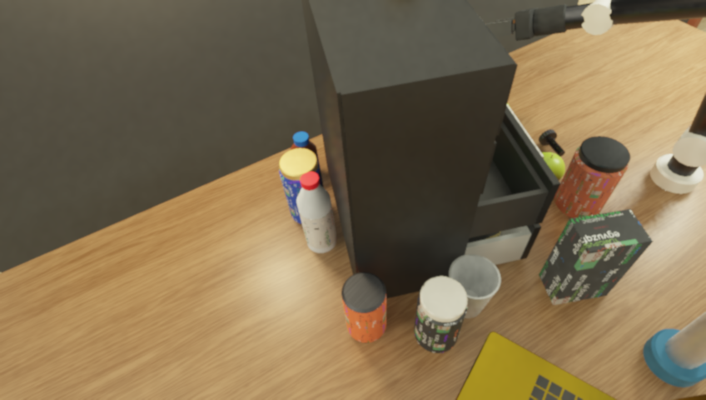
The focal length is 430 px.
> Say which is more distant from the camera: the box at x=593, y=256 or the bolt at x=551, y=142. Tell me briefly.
The bolt lies farther out.
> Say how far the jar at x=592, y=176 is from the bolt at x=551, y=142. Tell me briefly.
roughly 21.3cm
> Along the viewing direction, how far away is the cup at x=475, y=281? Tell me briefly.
Approximately 73.3cm.
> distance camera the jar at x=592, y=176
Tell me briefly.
Looks like 74.6cm.
